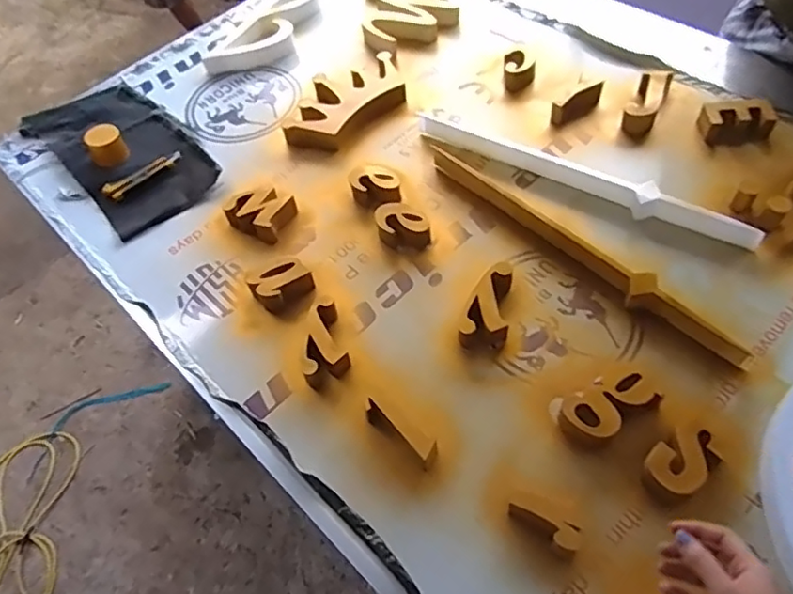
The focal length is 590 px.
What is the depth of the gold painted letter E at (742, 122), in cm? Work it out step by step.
Opposite edges: (697, 124), (777, 119)
True span: about 14.5 cm
Span in the image = sqrt((777 - 697)^2 + (124 - 119)^2) = 80 px
Distance = focal length * true span / span in the image = 590 * 14.5 / 80 = 106.9 cm
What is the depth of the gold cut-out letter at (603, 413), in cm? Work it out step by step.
Opposite edges: (566, 434), (643, 376)
True span: about 12.8 cm
Span in the image = sqrt((643 - 566)^2 + (434 - 376)^2) = 96 px
Distance = focal length * true span / span in the image = 590 * 12.8 / 96 = 78.7 cm
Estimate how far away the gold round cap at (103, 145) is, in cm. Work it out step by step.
Opposite edges: (96, 125), (115, 166)
True span: about 8.8 cm
Span in the image = sqrt((115 - 96)^2 + (166 - 125)^2) = 45 px
Distance = focal length * true span / span in the image = 590 * 8.8 / 45 = 115.4 cm
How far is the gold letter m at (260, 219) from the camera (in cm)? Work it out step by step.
Opposite edges: (232, 198), (288, 223)
True span: about 10.8 cm
Span in the image = sqrt((288 - 232)^2 + (223 - 198)^2) = 61 px
Distance = focal length * true span / span in the image = 590 * 10.8 / 61 = 104.5 cm
